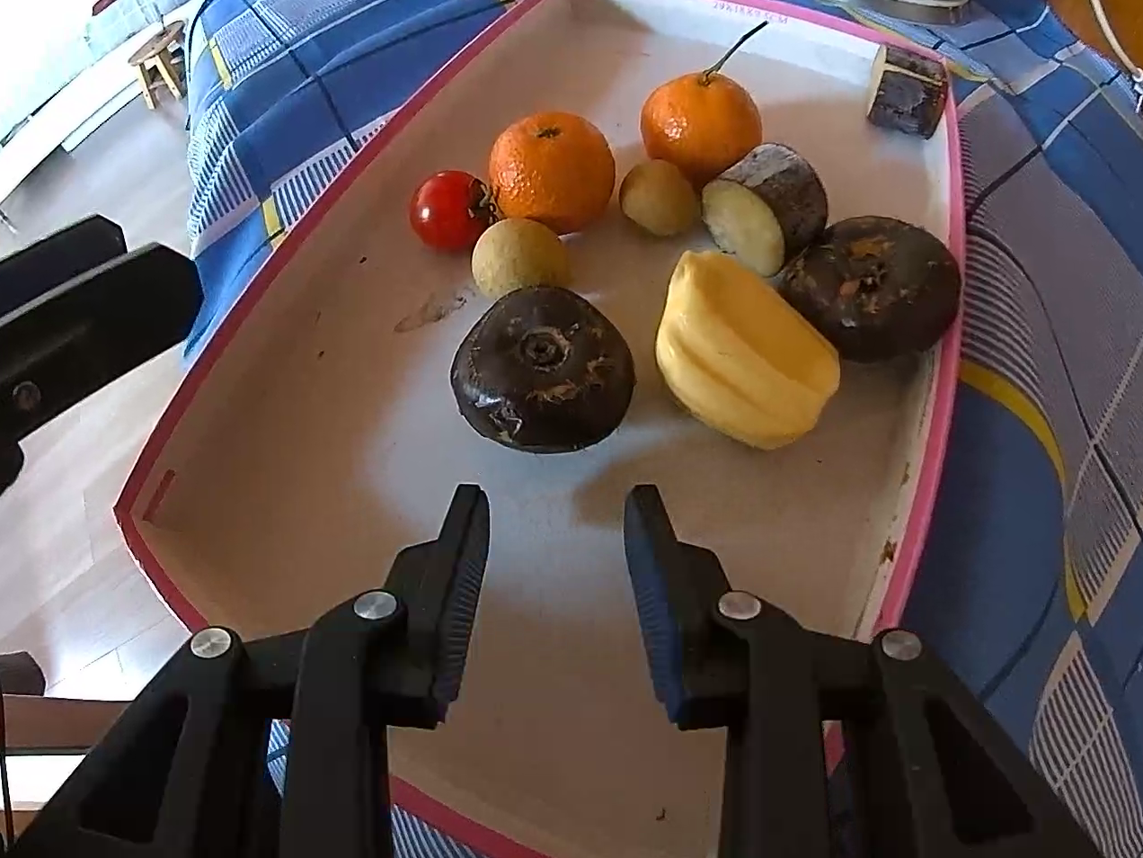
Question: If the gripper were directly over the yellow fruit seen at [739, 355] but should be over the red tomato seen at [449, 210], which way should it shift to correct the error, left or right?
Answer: left

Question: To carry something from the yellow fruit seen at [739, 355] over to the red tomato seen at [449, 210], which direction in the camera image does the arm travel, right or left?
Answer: left

